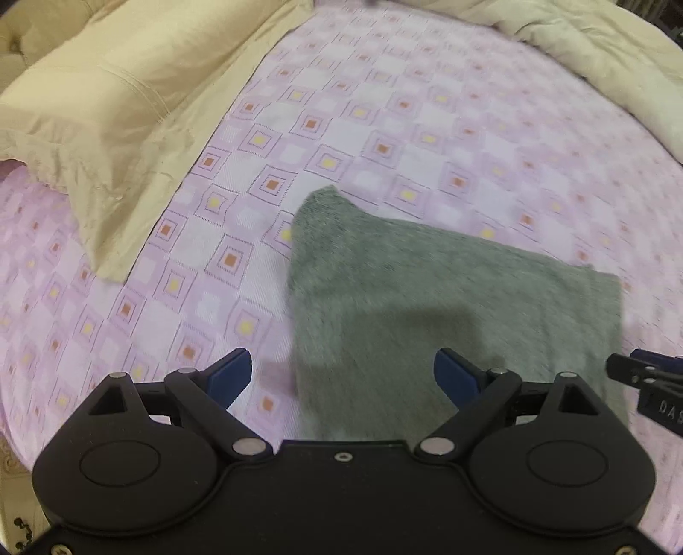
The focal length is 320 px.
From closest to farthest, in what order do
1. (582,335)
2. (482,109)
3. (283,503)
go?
1. (283,503)
2. (582,335)
3. (482,109)

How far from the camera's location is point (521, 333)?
187mm

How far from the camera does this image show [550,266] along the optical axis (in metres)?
0.215

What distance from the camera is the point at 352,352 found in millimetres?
192

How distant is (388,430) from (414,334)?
0.204ft

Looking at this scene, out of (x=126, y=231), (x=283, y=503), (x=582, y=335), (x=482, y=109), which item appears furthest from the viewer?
(x=482, y=109)

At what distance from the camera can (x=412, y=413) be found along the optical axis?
176 millimetres

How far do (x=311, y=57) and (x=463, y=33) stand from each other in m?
0.284

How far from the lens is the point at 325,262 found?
0.205m

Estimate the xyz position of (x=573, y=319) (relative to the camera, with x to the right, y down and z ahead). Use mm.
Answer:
(174, 30, 197)

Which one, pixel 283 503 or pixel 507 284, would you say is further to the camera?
pixel 507 284

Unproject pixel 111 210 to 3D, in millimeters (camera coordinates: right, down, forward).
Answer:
(-219, -65, 234)

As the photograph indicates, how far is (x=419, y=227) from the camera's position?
21.9cm

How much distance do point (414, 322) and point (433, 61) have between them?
364mm

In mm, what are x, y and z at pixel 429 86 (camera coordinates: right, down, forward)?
(101, -234, 324)

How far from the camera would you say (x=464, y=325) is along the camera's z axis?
0.194 metres

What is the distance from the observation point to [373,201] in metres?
0.261

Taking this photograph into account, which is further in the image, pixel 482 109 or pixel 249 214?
pixel 482 109

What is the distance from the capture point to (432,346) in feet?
0.626

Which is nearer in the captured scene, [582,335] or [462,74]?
[582,335]

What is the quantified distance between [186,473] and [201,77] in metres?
0.392

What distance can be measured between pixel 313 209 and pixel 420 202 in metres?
0.102

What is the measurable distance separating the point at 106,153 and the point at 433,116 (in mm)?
333
